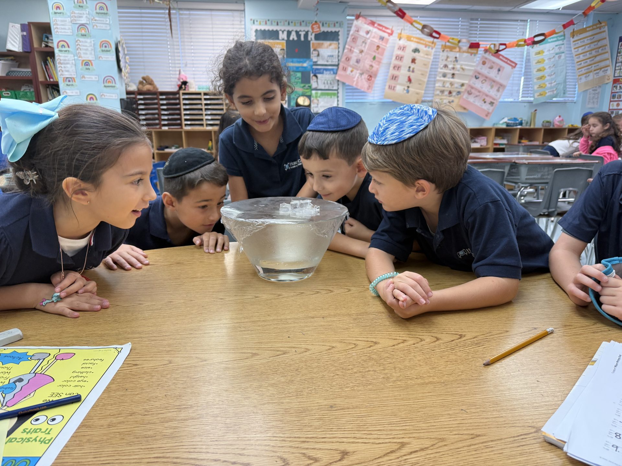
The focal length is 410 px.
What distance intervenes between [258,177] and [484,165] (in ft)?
7.49

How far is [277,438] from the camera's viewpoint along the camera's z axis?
513 mm

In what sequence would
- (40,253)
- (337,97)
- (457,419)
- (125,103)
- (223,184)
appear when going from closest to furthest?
(457,419), (40,253), (223,184), (125,103), (337,97)

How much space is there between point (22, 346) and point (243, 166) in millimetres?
1149

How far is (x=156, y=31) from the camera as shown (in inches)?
211

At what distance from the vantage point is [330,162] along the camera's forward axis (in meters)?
1.30

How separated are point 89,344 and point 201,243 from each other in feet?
2.20

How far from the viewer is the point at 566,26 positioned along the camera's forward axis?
180 inches

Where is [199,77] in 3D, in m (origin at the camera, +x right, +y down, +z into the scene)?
(-1.51, -2.11, 5.57)

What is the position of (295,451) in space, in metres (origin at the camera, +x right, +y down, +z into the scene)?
(-0.02, 0.26, 0.49)

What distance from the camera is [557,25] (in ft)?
20.9

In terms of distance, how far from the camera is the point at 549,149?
471 centimetres

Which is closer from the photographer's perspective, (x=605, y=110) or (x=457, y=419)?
(x=457, y=419)

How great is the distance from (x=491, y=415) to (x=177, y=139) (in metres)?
5.61

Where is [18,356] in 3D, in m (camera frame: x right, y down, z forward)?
(-0.50, 0.21, 0.70)

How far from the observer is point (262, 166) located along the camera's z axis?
68.7 inches

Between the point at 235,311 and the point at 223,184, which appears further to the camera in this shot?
the point at 223,184

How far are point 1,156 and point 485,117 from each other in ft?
20.3

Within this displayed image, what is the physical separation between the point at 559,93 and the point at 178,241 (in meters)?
6.76

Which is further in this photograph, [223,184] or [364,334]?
[223,184]

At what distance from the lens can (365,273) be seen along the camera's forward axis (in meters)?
1.11

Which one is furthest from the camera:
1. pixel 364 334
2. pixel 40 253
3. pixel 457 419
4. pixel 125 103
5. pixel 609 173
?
pixel 125 103

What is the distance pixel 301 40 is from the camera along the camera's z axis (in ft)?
17.9
